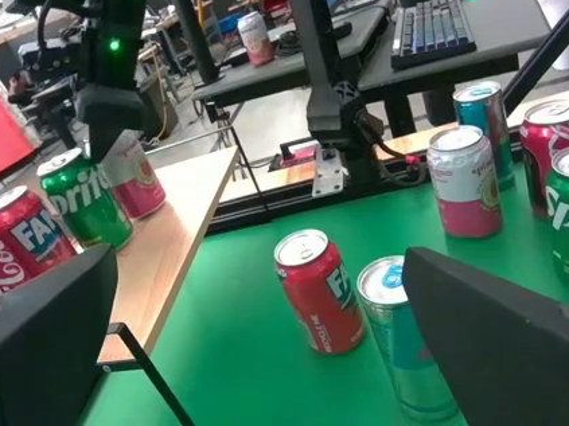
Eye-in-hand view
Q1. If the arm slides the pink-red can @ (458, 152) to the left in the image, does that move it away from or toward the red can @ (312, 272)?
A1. toward

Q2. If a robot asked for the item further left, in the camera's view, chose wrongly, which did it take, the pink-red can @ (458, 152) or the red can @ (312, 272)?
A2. the pink-red can

